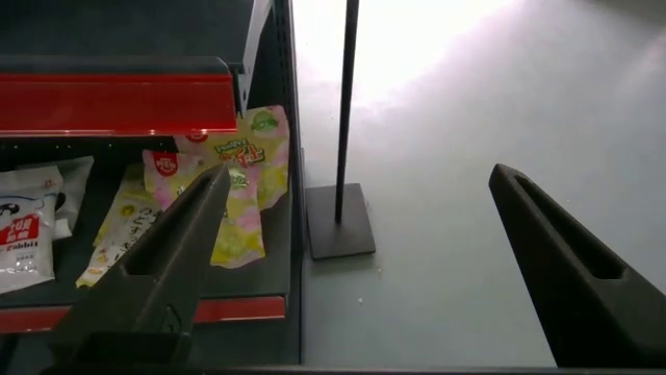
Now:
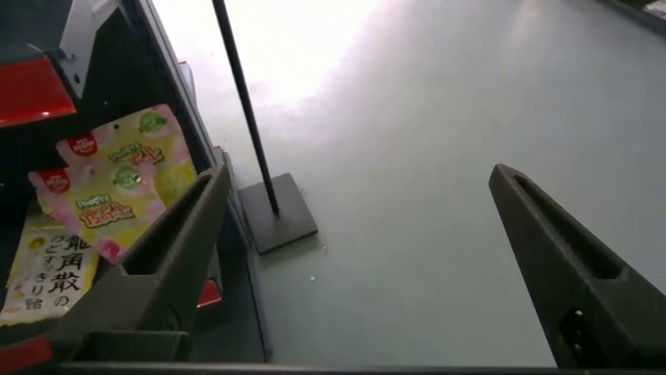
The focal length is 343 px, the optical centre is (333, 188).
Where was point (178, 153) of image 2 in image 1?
[278, 157]
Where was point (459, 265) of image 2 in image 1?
[519, 328]
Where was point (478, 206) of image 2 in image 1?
hidden
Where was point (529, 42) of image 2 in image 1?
[650, 98]
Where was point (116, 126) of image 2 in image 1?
hidden
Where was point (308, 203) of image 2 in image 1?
[371, 219]
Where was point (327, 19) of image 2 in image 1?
[428, 31]
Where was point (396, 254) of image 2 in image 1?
[452, 298]
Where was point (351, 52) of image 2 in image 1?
[446, 71]
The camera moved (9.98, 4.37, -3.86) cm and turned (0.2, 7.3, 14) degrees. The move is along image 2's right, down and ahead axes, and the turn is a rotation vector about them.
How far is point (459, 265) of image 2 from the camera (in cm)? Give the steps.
In image 1: (519, 328)
Lens distortion: small
With the camera's turn undone = (519, 328) rotated by (-0.2, -7.3, -14) degrees = (492, 280)
Parallax in x = 492 - 459 = 33 px
Pixels from centre = 492 - 333 = 159 px
Depth = (focal length * move right - pixels from centre * move ahead) / parallax = (343 * 9.98 - 159 * (-3.86)) / 33 = (3423.14 - (-613.74)) / 33 = 4036.88 / 33 = 122.3 cm
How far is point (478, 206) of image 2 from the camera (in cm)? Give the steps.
In image 1: hidden, so can't triangulate
Depth ≈ 135.9 cm
